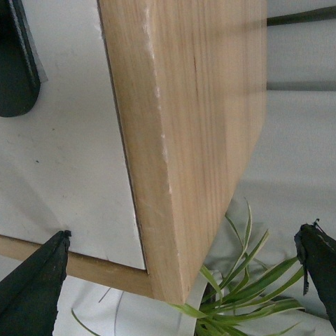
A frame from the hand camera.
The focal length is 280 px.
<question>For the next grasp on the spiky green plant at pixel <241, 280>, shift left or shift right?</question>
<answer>Right</answer>
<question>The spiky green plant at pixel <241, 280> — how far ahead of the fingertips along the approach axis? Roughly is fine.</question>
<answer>About 0.23 meters</answer>
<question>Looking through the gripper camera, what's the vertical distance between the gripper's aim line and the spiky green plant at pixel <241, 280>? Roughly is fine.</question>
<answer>Down: 0.31 meters</answer>
